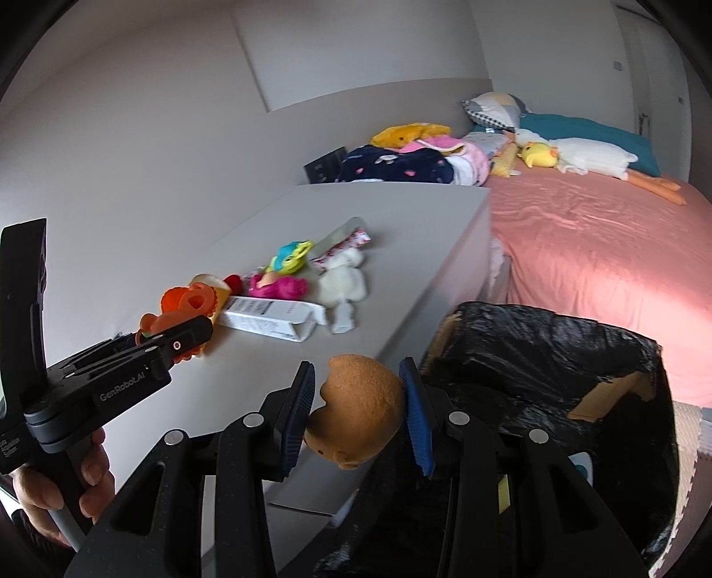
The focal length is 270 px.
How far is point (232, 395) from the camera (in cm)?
22.3
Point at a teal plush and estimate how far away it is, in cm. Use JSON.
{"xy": [550, 127], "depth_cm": 109.8}
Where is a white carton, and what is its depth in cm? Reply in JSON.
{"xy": [273, 318], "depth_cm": 24.4}
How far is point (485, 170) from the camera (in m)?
0.893
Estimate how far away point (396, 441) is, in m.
0.243
